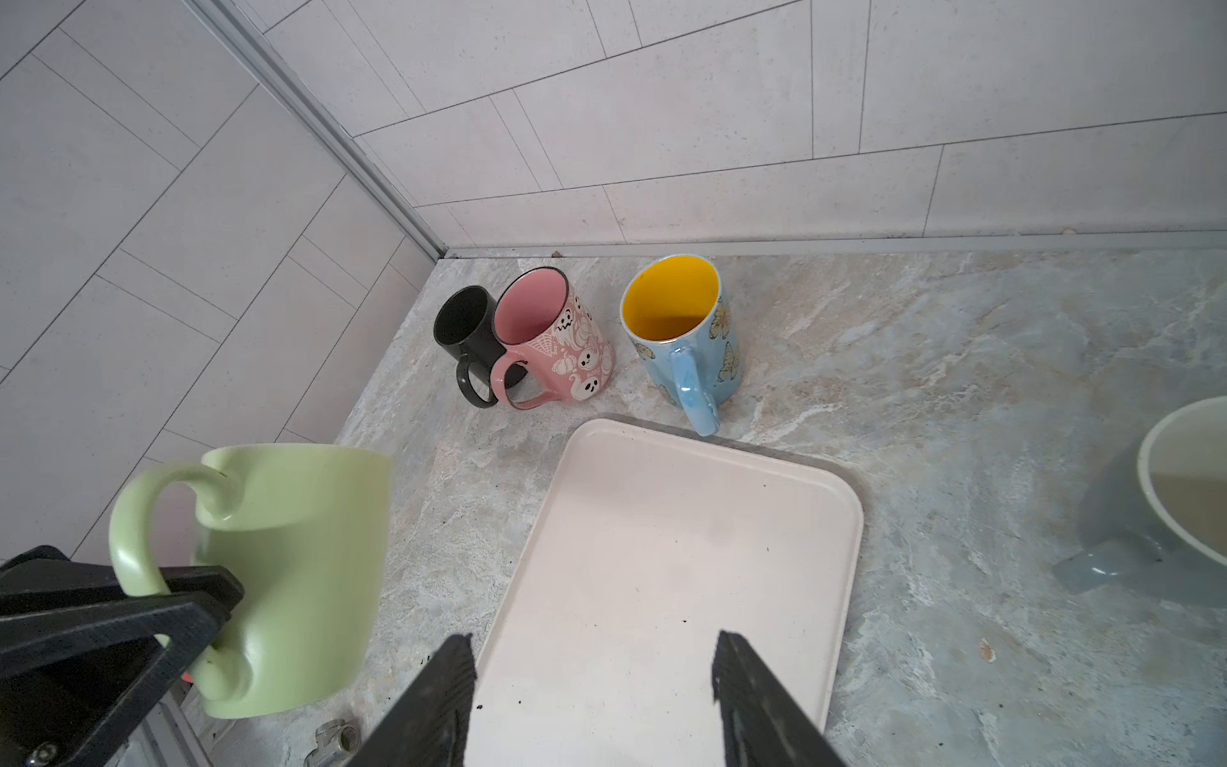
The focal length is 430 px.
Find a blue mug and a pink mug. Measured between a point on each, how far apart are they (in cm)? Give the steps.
Blue mug: pixel (675, 307), depth ~ 39.3 cm
Pink mug: pixel (551, 349), depth ~ 40.7 cm
Difference in the image plane ~ 11.9 cm
Depth difference = 40.7 - 39.3 = 1.4 cm
Total distance = sqrt(difference in the image plane**2 + depth difference**2) = sqrt(11.9**2 + 1.4**2) = 12.0 cm
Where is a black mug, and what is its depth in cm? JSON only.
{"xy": [466, 315], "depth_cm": 53.1}
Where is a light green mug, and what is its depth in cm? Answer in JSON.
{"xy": [291, 504], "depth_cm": 18.0}
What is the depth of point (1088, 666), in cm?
24.6
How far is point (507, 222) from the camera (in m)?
0.676
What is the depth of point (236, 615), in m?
0.166
